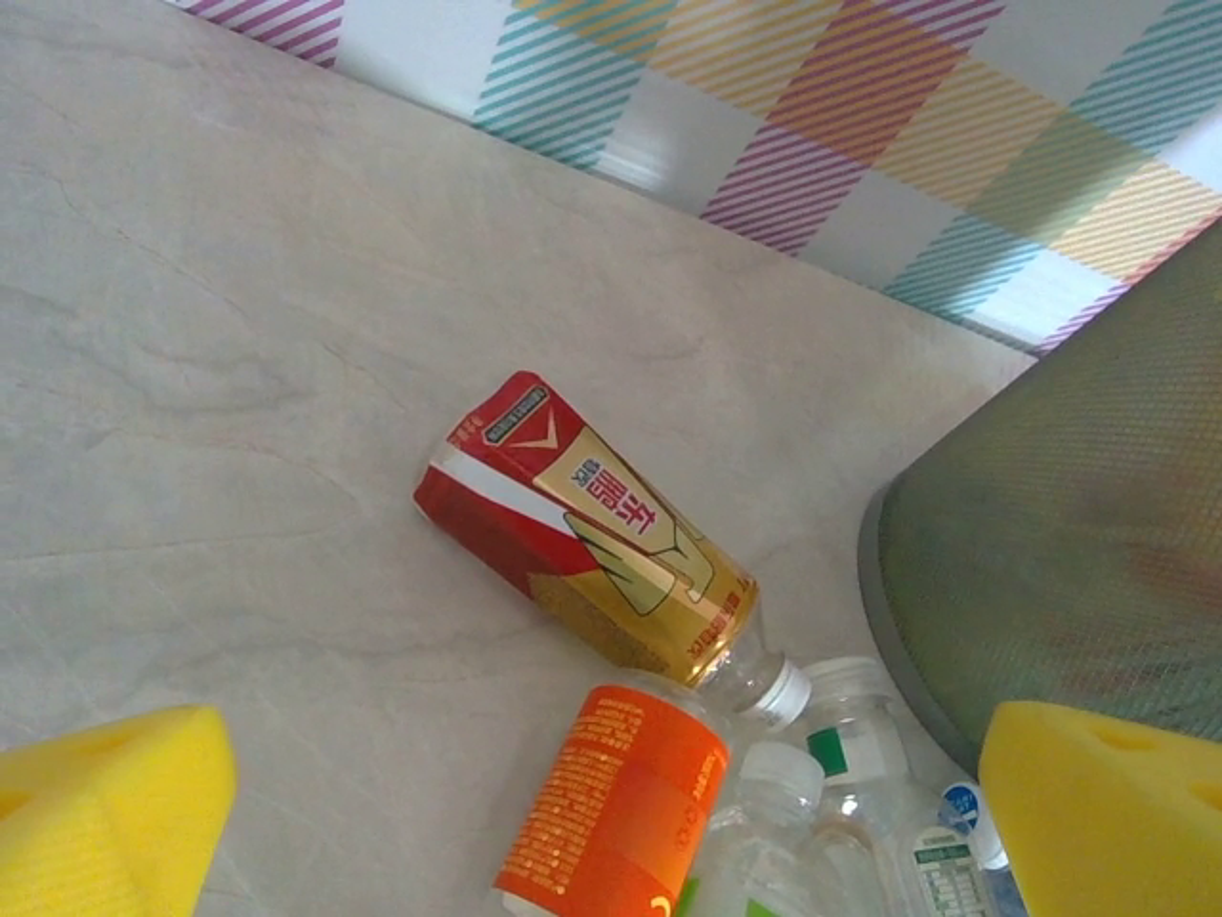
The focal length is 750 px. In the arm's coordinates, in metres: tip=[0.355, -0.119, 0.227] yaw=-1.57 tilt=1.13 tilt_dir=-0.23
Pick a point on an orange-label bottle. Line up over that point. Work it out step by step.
Orange-label bottle: pixel (615, 803)
Where the gripper would land: (329, 904)
Gap right in the image ≈ 0.075 m
Gap up in the image ≈ 0.026 m
Image right, in the arm's axes = (cos(yaw), sin(yaw)) = (cos(-1.57), sin(-1.57)) = (0.001, -1.000)
Image up, in the arm's axes = (-sin(yaw), cos(yaw)) = (1.000, 0.001)
Move = gap right * image right + gap up * image up = 0.075 * (0.001, -1.000) + 0.026 * (1.000, 0.001) = (0.026, -0.075) m
New position = tip + move = (0.355, -0.119) + (0.026, -0.075) = (0.381, -0.194) m
Distance to move = sqrt(0.026^2 + (-0.075)^2) = 0.079 m
Lined up before the move (within 0.02 m)? 0.079 >= 0.02, so no
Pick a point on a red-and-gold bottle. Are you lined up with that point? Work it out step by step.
Red-and-gold bottle: pixel (583, 526)
Where the gripper would land: (329, 904)
Gap right in the image ≈ 0.059 m
Gap up in the image ≈ 0.121 m
Image right, in the arm's axes = (cos(yaw), sin(yaw)) = (cos(-1.57), sin(-1.57)) = (0.001, -1.000)
Image up, in the arm's axes = (-sin(yaw), cos(yaw)) = (1.000, 0.001)
Move = gap right * image right + gap up * image up = 0.059 * (0.001, -1.000) + 0.121 * (1.000, 0.001) = (0.121, -0.059) m
New position = tip + move = (0.355, -0.119) + (0.121, -0.059) = (0.476, -0.178) m
Distance to move = sqrt(0.121^2 + (-0.059)^2) = 0.135 m
Lined up (within 0.02 m)? 0.135 >= 0.02, so no
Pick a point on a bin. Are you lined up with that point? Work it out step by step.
Bin: pixel (1070, 554)
Where the gripper would land: (329, 904)
Gap right in the image ≈ 0.251 m
Gap up in the image ≈ 0.121 m
Image right, in the arm's axes = (cos(yaw), sin(yaw)) = (cos(-1.57), sin(-1.57)) = (0.001, -1.000)
Image up, in the arm's axes = (-sin(yaw), cos(yaw)) = (1.000, 0.001)
Move = gap right * image right + gap up * image up = 0.251 * (0.001, -1.000) + 0.121 * (1.000, 0.001) = (0.121, -0.251) m
New position = tip + move = (0.355, -0.119) + (0.121, -0.251) = (0.476, -0.370) m
Distance to move = sqrt(0.121^2 + (-0.251)^2) = 0.279 m
Lined up (within 0.02 m)? 0.279 >= 0.02, so no
